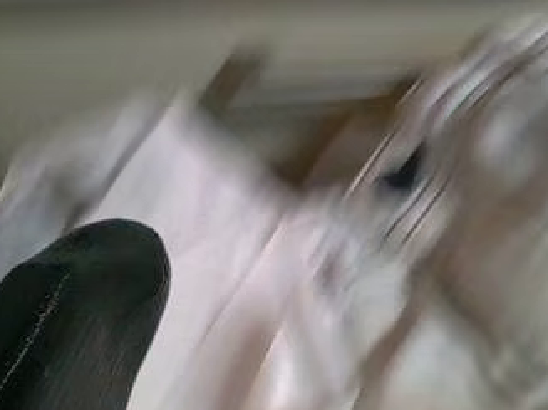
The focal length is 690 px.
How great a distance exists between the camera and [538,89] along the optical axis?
0.780 ft

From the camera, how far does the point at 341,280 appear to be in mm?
228

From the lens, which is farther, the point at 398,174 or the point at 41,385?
the point at 398,174

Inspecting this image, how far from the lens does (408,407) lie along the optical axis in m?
0.208

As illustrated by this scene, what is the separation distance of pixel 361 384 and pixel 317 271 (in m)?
0.037

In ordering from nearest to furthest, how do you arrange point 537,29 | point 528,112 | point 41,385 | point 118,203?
point 41,385, point 118,203, point 528,112, point 537,29

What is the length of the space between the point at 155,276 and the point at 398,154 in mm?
203

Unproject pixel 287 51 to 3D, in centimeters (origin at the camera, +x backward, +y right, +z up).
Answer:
(-29.7, 0.6, 6.7)

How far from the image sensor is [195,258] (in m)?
0.180

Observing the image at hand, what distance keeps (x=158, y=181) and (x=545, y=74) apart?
14.5 cm

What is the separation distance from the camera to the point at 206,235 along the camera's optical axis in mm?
188

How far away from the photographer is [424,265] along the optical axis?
0.817 feet

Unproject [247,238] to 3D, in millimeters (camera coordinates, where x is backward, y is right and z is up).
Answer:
(-193, -7, -10)

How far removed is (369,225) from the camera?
0.865 ft

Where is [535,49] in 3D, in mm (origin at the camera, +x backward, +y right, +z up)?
(-262, 104, 62)

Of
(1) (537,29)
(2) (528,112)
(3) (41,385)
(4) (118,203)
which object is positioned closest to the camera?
(3) (41,385)

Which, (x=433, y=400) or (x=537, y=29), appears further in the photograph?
(x=537, y=29)

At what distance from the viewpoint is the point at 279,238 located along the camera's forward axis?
0.204 meters

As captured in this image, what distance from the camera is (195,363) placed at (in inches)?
6.22

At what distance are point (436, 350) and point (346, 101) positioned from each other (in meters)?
0.137

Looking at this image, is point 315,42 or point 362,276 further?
point 315,42

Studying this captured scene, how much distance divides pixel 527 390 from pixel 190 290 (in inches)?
4.42

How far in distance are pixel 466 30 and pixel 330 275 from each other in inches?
5.23
